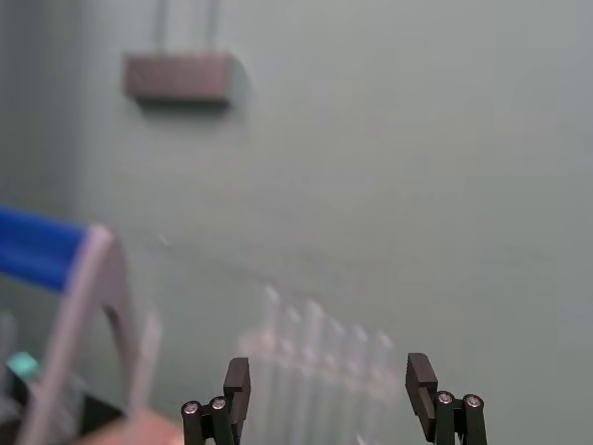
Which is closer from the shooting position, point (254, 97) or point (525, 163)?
point (525, 163)

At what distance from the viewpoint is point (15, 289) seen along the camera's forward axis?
1052mm

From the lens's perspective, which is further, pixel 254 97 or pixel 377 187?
pixel 254 97

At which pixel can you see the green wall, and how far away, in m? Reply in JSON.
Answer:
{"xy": [432, 134], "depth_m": 0.630}

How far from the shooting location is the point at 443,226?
623 mm

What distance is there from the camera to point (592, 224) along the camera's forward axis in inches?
21.27

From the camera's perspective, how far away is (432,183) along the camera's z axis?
631 mm

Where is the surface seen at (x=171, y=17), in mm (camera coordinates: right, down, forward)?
(-262, -431, 837)

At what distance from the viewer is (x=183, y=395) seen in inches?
33.17

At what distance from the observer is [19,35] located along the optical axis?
1.038 meters

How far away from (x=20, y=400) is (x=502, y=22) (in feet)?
2.901

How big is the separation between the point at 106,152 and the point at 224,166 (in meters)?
0.332

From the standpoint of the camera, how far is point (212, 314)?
31.95 inches

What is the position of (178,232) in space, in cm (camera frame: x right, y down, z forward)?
(-25.0, 2.0, 84.4)

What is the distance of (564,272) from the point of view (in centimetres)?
55.4

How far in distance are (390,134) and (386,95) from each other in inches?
2.60

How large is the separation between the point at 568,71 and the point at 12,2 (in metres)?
1.276

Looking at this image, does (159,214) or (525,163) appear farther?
(159,214)
